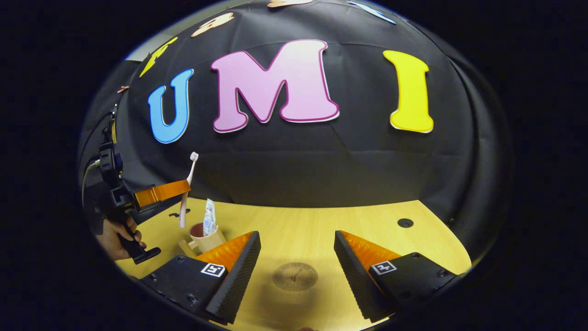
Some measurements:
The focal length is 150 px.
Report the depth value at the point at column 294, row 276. About 232 mm
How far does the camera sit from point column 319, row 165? About 424 mm
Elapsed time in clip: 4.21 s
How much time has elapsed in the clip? The elapsed time is 4.21 s.
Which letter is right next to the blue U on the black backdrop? The pink letter M is just to the right of the blue U.
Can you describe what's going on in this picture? A fisheye view shows a gripper's two jaws over a light wooden table, with big colourful letters on a black cloth behind it. On the left, a hand holds another gripper device with orange fingers next to a toothbrush. A cup with something standing in it sits on the table nearby.
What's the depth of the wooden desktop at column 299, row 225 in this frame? About 412 mm
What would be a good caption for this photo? Handheld grippers at work on a wooden table beneath colourful letters.
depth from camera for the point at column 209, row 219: About 267 mm
